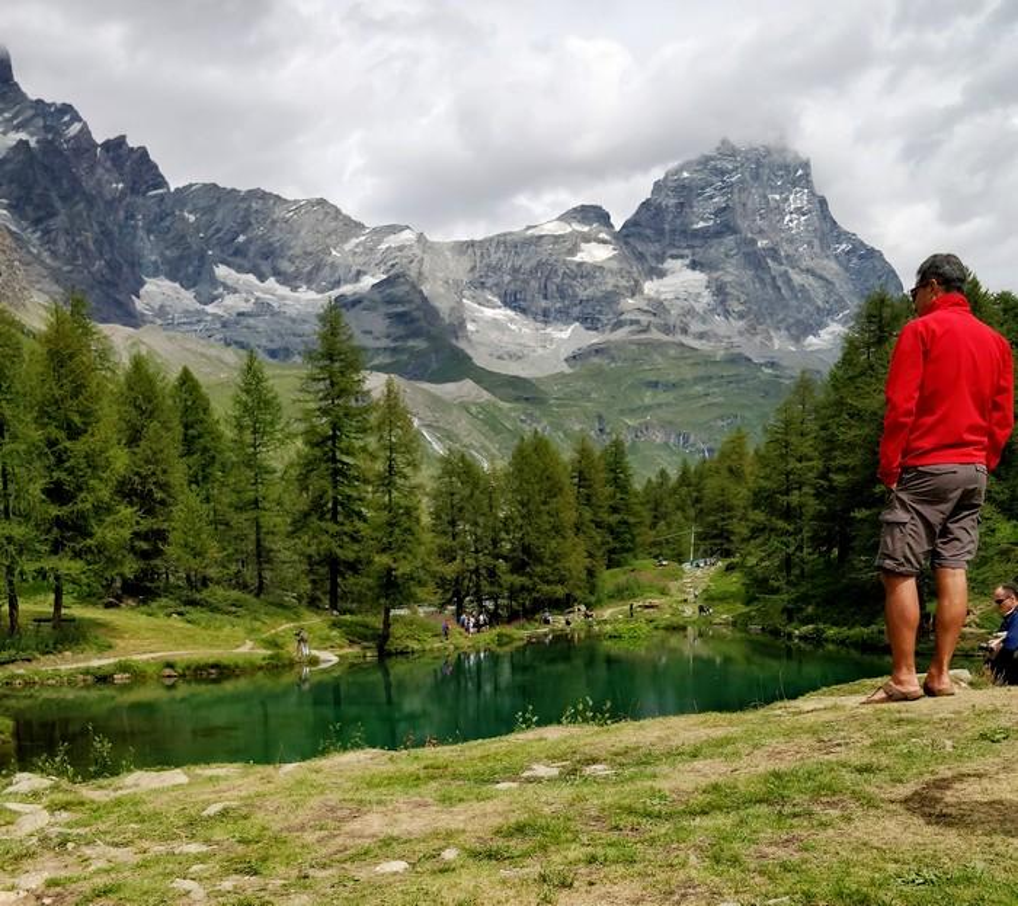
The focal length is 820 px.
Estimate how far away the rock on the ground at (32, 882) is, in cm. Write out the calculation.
Edge pixels: (16, 885), (48, 875)
True size ≈ 30.6 cm
Size in pixels = √((48 - 16)² + (885 - 875)²) = 34 px
Depth = focal length · true size / size in pixels = 820 · 30.6 / 34 = 738.0 cm
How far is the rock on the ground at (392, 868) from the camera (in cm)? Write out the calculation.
Edge pixels: (374, 868), (409, 865)
True size ≈ 29.4 cm
Size in pixels = √((409 - 374)² + (868 - 865)²) = 35 px
Depth = focal length · true size / size in pixels = 820 · 29.4 / 35 = 688.8 cm
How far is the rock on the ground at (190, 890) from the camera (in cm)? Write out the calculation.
Edge pixels: (175, 879), (205, 900)
True size ≈ 30.8 cm
Size in pixels = √((205 - 175)² + (900 - 879)²) = 37 px
Depth = focal length · true size / size in pixels = 820 · 30.8 / 37 = 682.6 cm
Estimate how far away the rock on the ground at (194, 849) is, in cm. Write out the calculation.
Edge pixels: (174, 849), (209, 849)
True size ≈ 35.2 cm
Size in pixels = 209 - 174 = 35 px
Depth = focal length · true size / size in pixels = 820 · 35.2 / 35 = 824.7 cm
